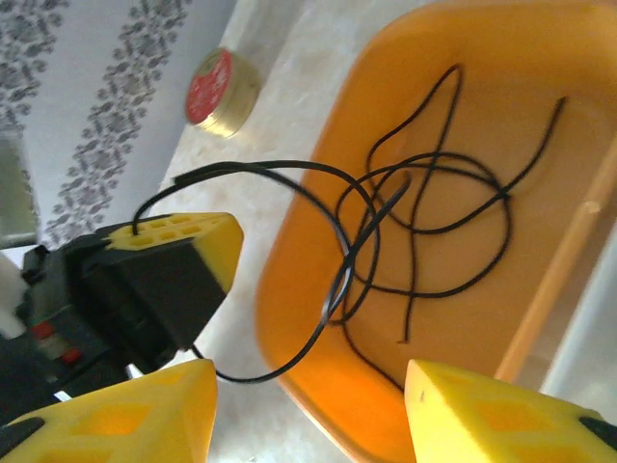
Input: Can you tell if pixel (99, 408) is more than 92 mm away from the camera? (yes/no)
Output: No
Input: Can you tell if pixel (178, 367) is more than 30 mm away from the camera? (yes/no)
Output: Yes
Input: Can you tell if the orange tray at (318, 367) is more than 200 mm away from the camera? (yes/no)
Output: Yes
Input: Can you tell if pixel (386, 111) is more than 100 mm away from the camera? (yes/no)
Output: Yes
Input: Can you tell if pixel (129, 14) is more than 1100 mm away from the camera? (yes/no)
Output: No
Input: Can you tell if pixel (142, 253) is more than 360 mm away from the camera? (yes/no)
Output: No
